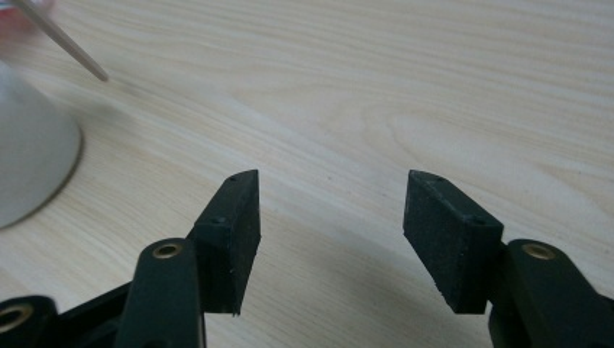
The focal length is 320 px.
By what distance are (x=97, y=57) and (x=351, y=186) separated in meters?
0.202

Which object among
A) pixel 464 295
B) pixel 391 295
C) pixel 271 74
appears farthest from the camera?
pixel 271 74

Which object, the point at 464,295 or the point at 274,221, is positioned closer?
the point at 464,295

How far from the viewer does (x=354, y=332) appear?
0.383 ft

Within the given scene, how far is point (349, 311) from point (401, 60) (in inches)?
5.34

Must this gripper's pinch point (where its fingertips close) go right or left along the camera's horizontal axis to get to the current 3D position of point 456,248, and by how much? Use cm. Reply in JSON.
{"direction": "right", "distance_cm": 2.6}

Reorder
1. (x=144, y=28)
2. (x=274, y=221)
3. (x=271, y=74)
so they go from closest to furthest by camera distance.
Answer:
(x=274, y=221) < (x=271, y=74) < (x=144, y=28)

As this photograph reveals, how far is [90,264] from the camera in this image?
14.4 centimetres

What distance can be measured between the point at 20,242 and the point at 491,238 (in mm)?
202

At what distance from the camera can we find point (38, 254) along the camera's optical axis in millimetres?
151

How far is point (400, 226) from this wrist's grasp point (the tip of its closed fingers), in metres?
0.041

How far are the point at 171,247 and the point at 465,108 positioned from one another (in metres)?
0.149

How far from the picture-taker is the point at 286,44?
0.197m

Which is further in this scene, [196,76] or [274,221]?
[196,76]

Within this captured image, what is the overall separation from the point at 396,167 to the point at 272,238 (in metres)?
0.065

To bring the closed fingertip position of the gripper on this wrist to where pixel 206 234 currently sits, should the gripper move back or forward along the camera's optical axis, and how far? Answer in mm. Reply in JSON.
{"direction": "back", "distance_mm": 44}

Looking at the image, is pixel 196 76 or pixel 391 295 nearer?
pixel 391 295

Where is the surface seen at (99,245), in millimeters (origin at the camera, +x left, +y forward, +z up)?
(98, 148, -34)

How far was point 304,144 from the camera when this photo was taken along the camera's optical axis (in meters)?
0.159

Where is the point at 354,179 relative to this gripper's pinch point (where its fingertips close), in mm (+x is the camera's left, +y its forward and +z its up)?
(-13, 34, 4)

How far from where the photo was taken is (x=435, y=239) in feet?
0.269

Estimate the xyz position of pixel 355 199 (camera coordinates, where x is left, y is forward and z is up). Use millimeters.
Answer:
(-22, 142, -12)

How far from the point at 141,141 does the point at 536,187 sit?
0.645 ft

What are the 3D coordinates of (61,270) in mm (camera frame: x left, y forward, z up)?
(114, 145, -45)

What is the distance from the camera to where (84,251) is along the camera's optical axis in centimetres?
14.8

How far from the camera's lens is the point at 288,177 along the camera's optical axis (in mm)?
152

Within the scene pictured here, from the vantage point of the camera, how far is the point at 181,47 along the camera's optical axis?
0.690 ft
